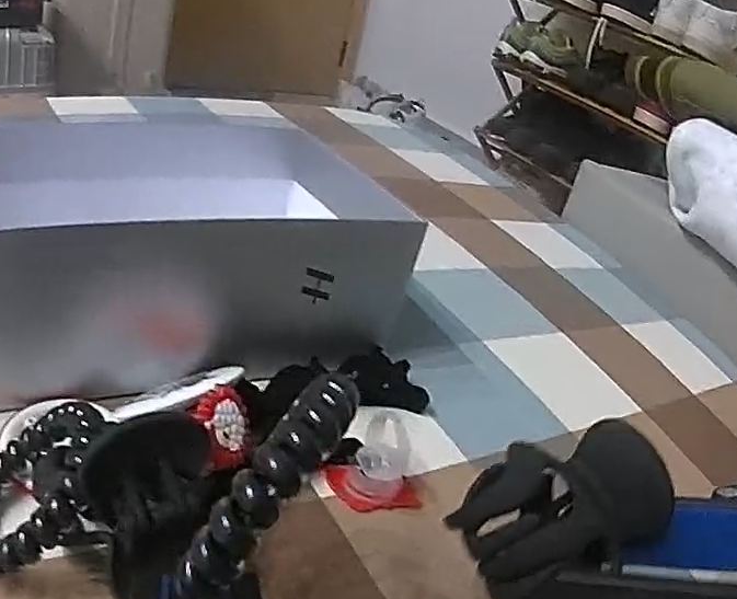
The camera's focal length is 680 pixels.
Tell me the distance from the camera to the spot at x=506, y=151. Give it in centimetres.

173.5 centimetres

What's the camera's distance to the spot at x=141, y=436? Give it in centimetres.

13.4 centimetres

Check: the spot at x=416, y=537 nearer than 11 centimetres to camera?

no

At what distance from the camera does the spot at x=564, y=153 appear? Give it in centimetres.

163.5 centimetres

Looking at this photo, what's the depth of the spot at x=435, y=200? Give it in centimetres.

47.4 centimetres

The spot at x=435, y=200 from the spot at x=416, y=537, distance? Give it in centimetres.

31.2 centimetres

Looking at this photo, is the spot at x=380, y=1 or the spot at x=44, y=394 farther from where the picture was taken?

the spot at x=380, y=1

